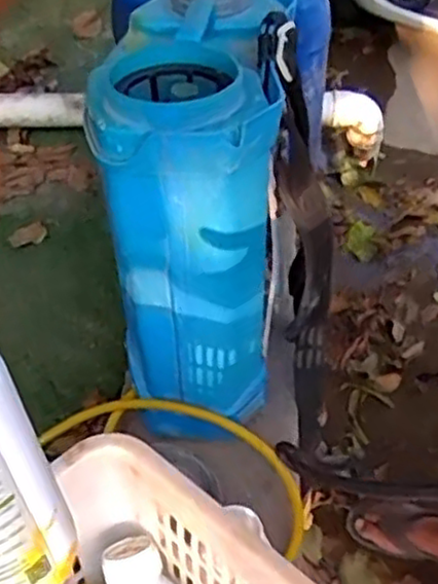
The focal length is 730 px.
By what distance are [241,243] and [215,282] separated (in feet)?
0.17

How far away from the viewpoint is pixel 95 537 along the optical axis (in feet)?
2.12

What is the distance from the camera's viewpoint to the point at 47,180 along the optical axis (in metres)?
1.63

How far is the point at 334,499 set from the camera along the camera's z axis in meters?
1.35

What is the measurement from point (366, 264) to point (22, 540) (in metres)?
1.66

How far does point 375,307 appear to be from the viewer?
1.76m

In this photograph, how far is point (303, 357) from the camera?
977mm

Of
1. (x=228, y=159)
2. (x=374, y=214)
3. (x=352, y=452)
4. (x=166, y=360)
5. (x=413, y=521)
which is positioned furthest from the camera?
(x=374, y=214)

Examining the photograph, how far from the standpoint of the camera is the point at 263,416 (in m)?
0.97

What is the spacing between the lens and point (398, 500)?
1.34 meters

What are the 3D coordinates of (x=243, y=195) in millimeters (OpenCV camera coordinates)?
(23, -93, 707)

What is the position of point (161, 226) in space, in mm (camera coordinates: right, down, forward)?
(-56, -64, 716)

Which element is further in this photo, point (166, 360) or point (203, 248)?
point (166, 360)

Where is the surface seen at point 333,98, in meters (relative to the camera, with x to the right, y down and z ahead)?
(0.252, -0.426, 1.607)

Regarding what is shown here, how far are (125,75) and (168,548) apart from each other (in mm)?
443

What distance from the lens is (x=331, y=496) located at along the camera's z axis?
135.7 cm

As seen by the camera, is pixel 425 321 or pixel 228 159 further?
pixel 425 321

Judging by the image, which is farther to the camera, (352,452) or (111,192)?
(352,452)

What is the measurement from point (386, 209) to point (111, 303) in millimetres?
1126

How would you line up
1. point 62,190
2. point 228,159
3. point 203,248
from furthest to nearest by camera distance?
1. point 62,190
2. point 203,248
3. point 228,159

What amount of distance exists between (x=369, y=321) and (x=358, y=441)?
36.2 centimetres

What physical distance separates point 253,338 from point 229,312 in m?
0.08

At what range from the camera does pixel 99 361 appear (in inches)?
43.28
